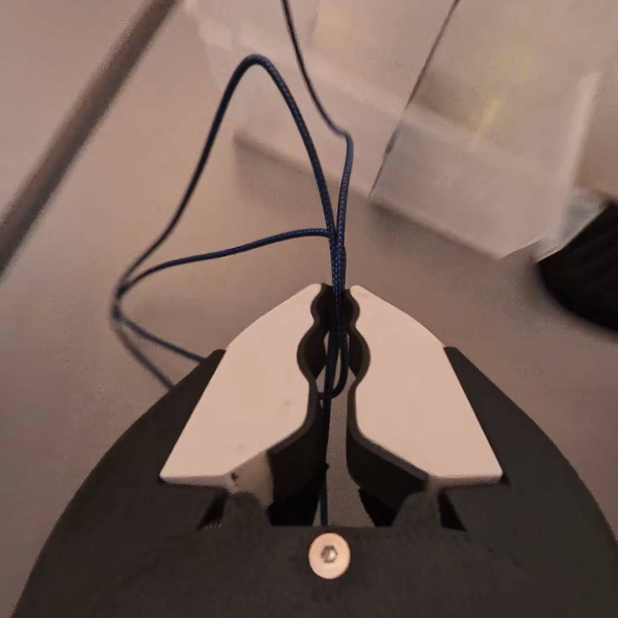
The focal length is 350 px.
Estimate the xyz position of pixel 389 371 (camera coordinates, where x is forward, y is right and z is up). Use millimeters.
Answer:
(86, 21, -16)

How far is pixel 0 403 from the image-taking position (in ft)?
0.791

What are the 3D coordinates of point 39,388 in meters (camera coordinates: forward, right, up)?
(0.245, -0.174, -0.052)

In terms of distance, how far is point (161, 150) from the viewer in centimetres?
30.3

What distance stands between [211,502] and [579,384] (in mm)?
327

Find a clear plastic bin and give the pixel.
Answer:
(486, 114)

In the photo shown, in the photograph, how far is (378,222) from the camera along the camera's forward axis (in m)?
0.301

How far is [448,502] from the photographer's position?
58 mm

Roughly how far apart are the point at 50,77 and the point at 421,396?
0.395m

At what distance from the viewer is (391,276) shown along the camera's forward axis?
0.288 m

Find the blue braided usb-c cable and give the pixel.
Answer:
(213, 150)

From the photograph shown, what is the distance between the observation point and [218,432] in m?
0.074

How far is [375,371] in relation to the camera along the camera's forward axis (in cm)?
8.6

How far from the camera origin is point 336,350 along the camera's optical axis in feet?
0.462

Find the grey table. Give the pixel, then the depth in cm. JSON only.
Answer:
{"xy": [38, 392], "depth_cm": 24.4}

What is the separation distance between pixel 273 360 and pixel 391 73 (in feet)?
1.218

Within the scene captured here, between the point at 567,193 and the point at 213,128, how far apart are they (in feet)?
0.819
